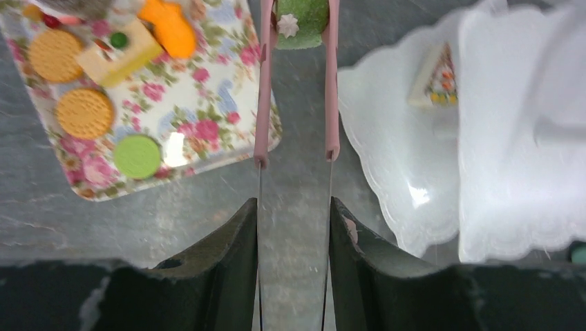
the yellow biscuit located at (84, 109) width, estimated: 0.049 meters
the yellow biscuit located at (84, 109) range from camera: 0.278 meters
